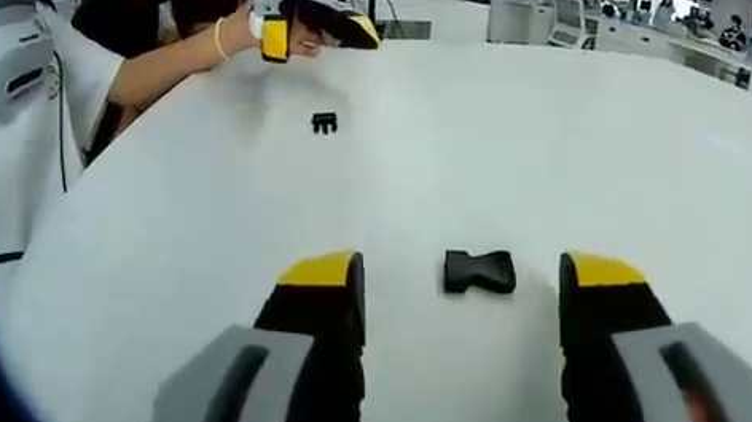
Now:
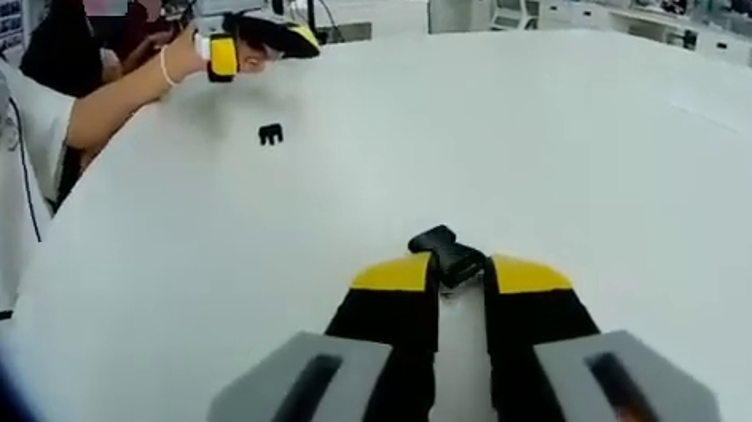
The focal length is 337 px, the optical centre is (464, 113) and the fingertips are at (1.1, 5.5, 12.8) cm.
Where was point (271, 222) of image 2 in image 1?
[312, 212]
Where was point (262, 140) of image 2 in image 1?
[314, 128]
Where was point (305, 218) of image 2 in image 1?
[347, 214]
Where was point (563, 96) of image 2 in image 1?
[617, 122]
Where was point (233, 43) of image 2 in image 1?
[286, 26]
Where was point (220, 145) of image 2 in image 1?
[266, 127]
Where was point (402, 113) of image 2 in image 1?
[457, 119]
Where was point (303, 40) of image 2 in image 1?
[362, 31]
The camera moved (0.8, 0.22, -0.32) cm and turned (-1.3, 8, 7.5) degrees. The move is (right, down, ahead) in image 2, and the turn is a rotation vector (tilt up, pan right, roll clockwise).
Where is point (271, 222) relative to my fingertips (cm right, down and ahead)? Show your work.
In image 1: (312, 212)
Lens distortion: too large to triangulate
Depth by eye ≈ 14.6 cm
Right of the camera ≈ -9.9 cm
Down from the camera ≈ 5.6 cm
From the fingertips = (right, down, depth) − fingertips = (-9.9, 5.6, 14.6) − (1.1, 5.5, 12.8) = (-11.0, 0.1, 1.8) cm
Would closing now pinch that exact spot? no
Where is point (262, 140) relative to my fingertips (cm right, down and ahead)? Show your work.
In image 1: (314, 128)
Lens distortion: too large to triangulate
Depth by eye ≈ 22.1 cm
Right of the camera ≈ -15.3 cm
Down from the camera ≈ 2.1 cm
From the fingertips = (right, down, depth) − fingertips = (-15.3, 2.1, 22.1) − (1.1, 5.5, 12.8) = (-16.4, -3.4, 9.3) cm
Would closing now pinch that exact spot? no
